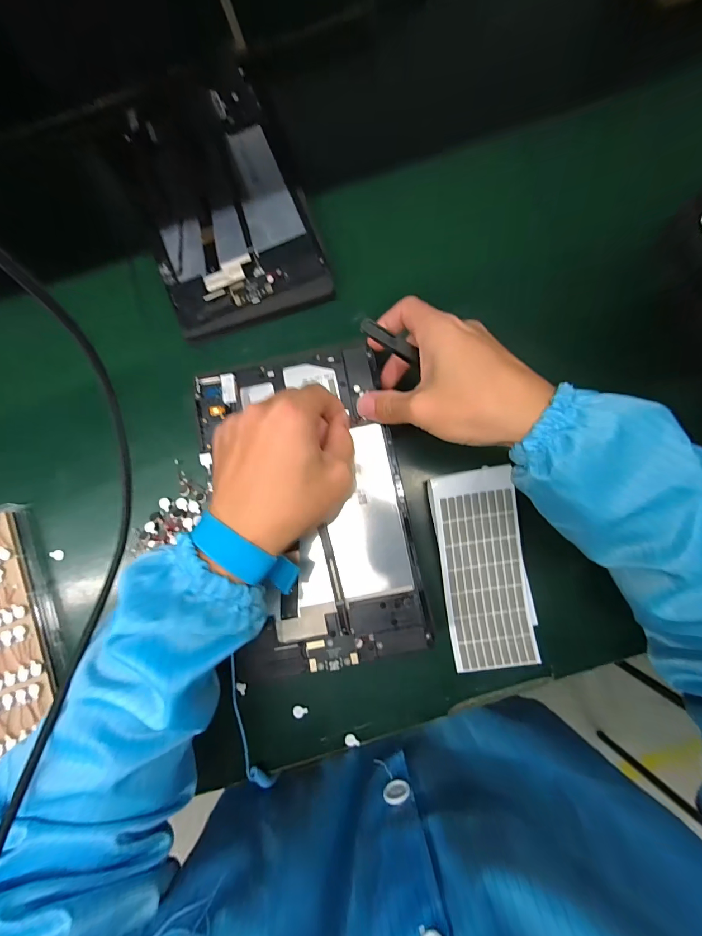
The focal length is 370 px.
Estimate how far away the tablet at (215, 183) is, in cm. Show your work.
Endpoints: (176, 82), (266, 318)
Physical size ≈ 24.7 cm
Size in pixels = √((266 - 176)² + (318 - 82)²) = 253 px
Depth = focal length × physical size / size in pixels = 370 × 24.7 / 253 = 36.1 cm
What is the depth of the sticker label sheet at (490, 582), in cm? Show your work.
Endpoints: (469, 471), (499, 670)
Physical size ≈ 17.1 cm
Size in pixels = √((499 - 469)² + (670 - 471)²) = 201 px
Depth = focal length × physical size / size in pixels = 370 × 17.1 / 201 = 31.5 cm
